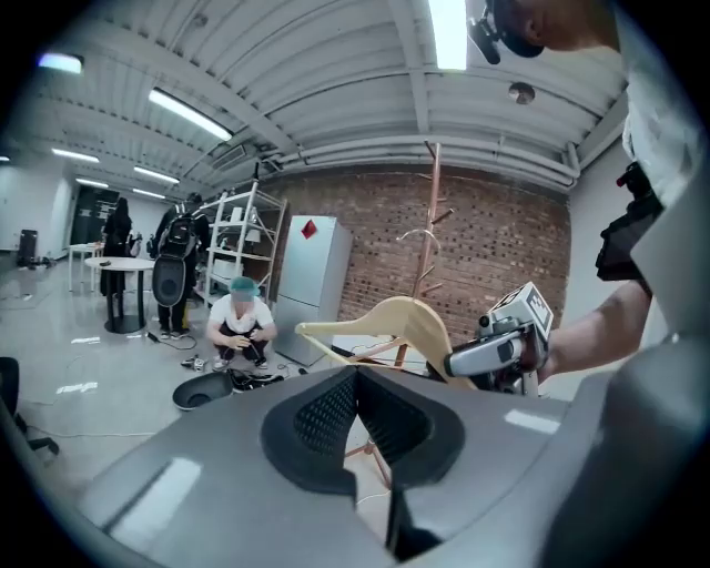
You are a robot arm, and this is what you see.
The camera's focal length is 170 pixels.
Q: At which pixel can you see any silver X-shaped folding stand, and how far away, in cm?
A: Not found
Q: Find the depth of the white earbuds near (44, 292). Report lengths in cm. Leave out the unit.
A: White earbuds not visible
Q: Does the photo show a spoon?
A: No
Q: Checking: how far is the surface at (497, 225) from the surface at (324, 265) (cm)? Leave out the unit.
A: 187
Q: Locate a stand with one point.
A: (425, 252)
